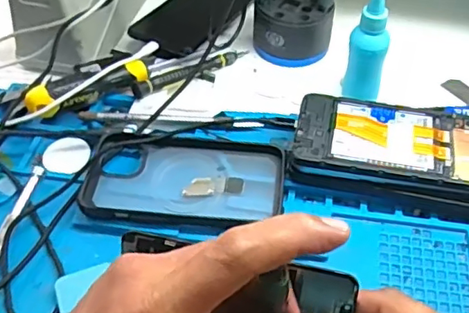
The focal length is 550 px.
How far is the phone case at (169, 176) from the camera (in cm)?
42.8
